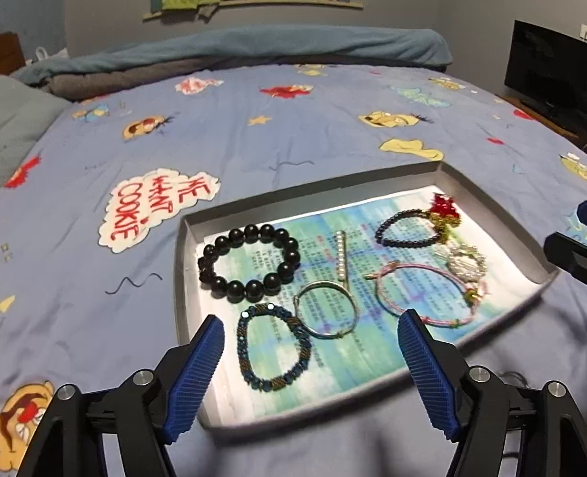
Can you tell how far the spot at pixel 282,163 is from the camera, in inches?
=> 15 inches
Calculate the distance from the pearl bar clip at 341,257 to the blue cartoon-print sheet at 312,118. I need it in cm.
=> 34 centimeters
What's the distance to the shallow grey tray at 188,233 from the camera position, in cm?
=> 26 centimeters
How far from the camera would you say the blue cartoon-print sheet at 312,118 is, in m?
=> 0.50 meters
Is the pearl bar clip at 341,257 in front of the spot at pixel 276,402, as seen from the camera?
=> no
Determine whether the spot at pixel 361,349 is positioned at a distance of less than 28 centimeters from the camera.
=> yes
